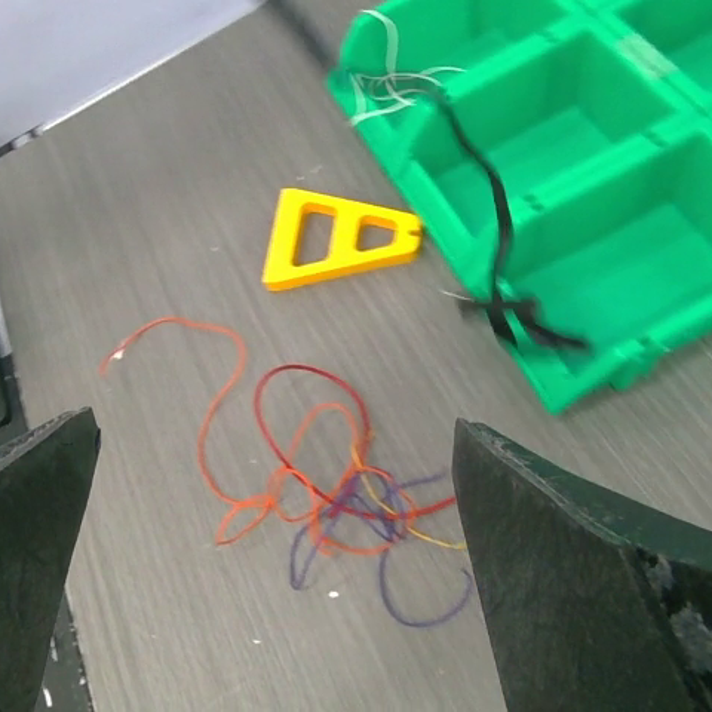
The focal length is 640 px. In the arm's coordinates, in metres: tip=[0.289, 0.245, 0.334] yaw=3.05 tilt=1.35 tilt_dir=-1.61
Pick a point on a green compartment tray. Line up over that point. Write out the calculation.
Green compartment tray: pixel (689, 126)
Spot straight below the gripper: (401, 591)
Offset right in the image ≈ 0.217 m
Offset up in the image ≈ 0.270 m
Image right, in the arm's axes = (cos(yaw), sin(yaw)) = (cos(3.05), sin(3.05)) = (-0.996, 0.091)
Image up, in the arm's axes = (-sin(yaw), cos(yaw)) = (-0.091, -0.996)
Move = offset right × image right + offset up × image up = 0.217 × (-0.996, 0.091) + 0.270 × (-0.091, -0.996) = (-0.241, -0.249) m
Goal = tip + move = (0.289, 0.245) + (-0.241, -0.249) = (0.048, -0.004) m
Distance to move = √((-0.241)² + (-0.249)²) = 0.347 m
Lined up already (within 0.02 m)? 0.347 ≥ 0.02, so no
